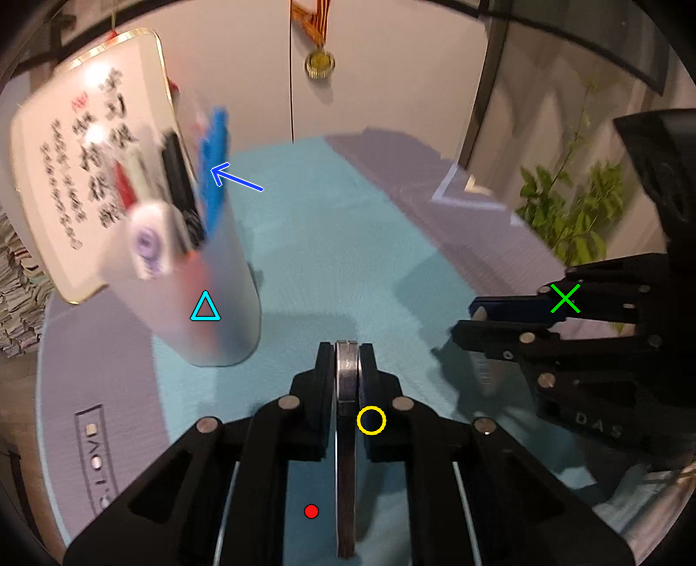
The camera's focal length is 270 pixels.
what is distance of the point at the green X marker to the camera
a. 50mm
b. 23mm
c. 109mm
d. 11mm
c. 109mm
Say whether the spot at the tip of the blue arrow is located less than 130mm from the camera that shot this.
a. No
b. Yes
b. Yes
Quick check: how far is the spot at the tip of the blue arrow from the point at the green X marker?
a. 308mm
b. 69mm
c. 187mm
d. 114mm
c. 187mm
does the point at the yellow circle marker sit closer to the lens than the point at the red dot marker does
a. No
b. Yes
b. Yes
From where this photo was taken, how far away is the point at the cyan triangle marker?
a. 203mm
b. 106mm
b. 106mm
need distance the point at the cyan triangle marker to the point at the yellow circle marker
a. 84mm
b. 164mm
a. 84mm
